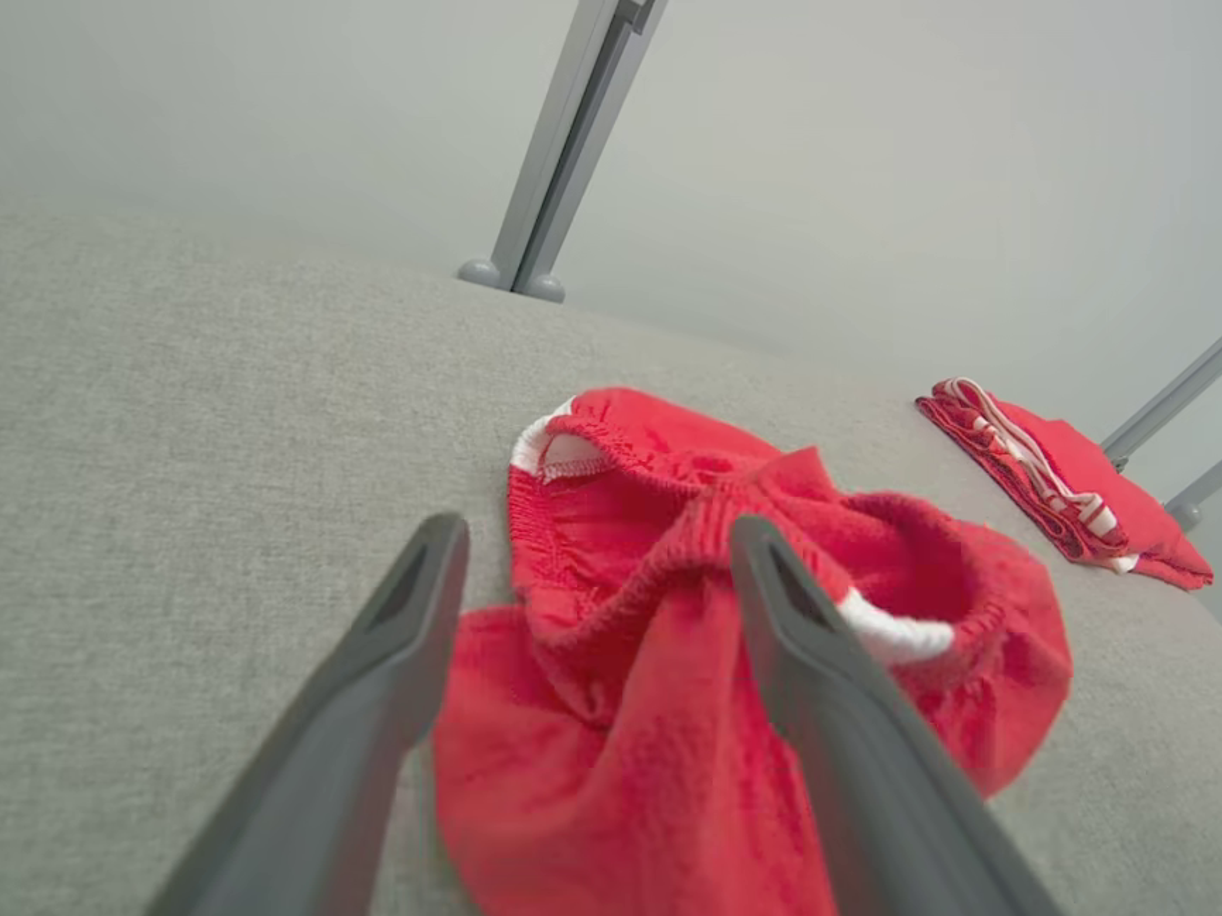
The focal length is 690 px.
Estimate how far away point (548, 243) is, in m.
0.67
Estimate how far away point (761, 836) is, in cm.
14.8
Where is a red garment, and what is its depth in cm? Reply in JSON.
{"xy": [1108, 524], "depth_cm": 41.5}
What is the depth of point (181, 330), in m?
0.25
